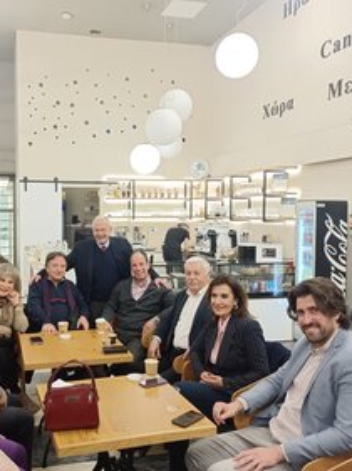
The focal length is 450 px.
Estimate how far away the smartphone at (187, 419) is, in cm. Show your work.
Edges: (175, 425), (200, 413)
True span across the view ≈ 13.0 cm
Span in the image = √((200 − 175)² + (425 − 413)²) = 28 px
Depth = focal length × true span / span in the image = 450 × 13.0 / 28 = 208.9 cm
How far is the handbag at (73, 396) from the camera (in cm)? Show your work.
Edges: (70, 360), (70, 430)
True span across the view ≈ 31.0 cm
Span in the image = 430 − 360 = 70 px
Depth = focal length × true span / span in the image = 450 × 31.0 / 70 = 199.3 cm
